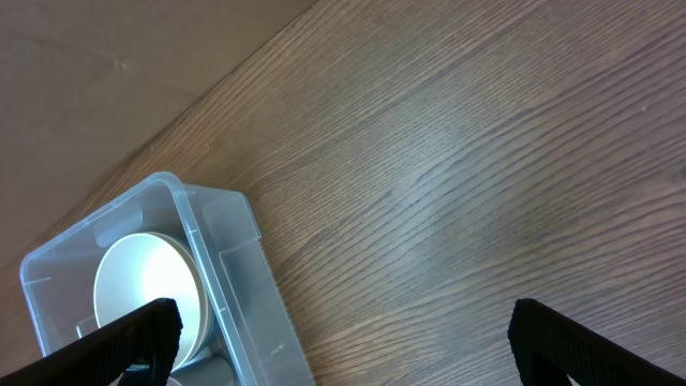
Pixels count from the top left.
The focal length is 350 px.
Please tell me the depth of the white bowl located at 146,269 as seen from the camera.
Options: 143.5 cm | 43.7 cm | 24.1 cm | 79.2 cm

43.7 cm

Moving forward 10 cm along where it's aimed, does the hand stay short of the container located at 200,214?
Options: No | Yes

Yes

